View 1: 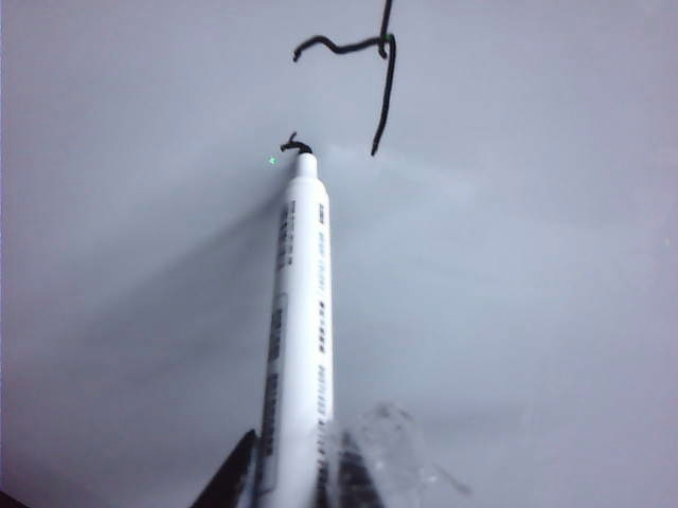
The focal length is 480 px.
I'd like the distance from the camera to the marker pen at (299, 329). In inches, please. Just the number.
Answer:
4
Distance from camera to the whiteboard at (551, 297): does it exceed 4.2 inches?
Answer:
yes
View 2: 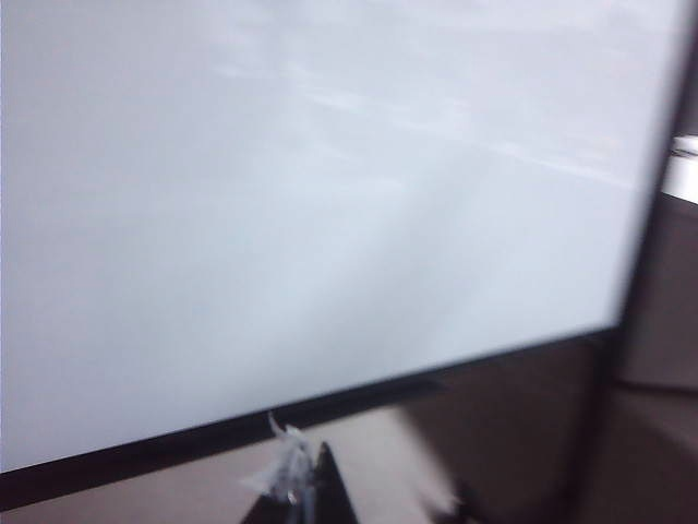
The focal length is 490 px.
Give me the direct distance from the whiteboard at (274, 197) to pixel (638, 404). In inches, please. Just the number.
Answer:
64
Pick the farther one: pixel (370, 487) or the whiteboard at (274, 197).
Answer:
pixel (370, 487)
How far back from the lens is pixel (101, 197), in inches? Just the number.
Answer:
14
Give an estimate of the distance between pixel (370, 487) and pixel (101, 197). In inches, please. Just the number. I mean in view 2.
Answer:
44
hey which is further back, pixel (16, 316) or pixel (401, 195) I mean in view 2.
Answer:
pixel (401, 195)
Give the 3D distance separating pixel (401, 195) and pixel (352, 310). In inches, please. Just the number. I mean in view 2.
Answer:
5
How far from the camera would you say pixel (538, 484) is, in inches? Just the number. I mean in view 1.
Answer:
7
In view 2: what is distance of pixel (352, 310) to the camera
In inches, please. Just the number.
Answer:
20
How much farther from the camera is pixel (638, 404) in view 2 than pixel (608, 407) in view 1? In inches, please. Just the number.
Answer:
57
